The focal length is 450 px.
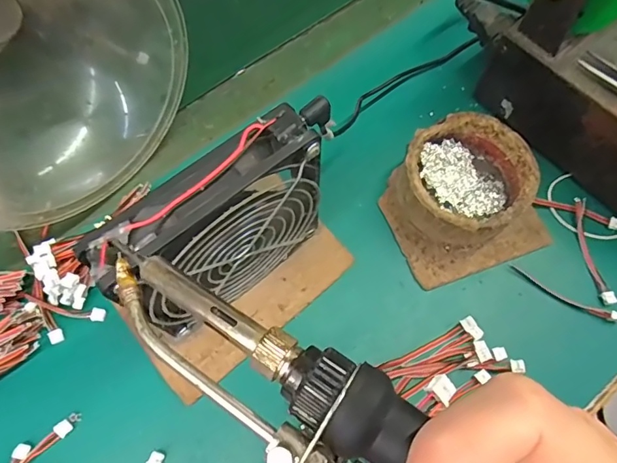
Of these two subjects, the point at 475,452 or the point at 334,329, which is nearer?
the point at 475,452

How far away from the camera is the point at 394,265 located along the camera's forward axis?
314mm

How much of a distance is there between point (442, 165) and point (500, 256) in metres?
0.075

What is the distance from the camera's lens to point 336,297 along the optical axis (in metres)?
0.309

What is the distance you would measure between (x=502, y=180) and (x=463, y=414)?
0.273 m

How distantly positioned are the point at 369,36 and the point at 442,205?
16.6 centimetres

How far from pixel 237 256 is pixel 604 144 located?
9.78 inches

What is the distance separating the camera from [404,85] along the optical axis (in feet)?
1.236

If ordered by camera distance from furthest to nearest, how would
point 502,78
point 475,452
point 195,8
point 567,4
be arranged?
point 195,8, point 502,78, point 567,4, point 475,452

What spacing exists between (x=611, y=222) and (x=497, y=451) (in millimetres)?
295

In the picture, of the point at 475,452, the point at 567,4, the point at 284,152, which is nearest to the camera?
the point at 475,452

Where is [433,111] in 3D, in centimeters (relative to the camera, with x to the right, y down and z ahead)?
(10.0, -9.6, 36.2)

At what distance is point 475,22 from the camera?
0.336 m

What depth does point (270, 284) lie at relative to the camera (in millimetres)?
310

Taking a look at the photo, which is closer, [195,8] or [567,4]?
[567,4]

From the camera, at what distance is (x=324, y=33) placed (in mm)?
390

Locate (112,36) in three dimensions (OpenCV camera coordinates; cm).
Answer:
(-12.7, -12.6, 29.3)

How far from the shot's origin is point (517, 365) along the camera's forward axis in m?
0.281

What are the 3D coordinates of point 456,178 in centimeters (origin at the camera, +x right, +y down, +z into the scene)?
(10.7, -3.8, 32.9)

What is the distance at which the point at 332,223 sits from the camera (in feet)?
1.073

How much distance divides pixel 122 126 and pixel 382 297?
0.720ft

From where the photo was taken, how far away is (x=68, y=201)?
303 mm

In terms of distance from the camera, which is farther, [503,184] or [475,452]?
[503,184]
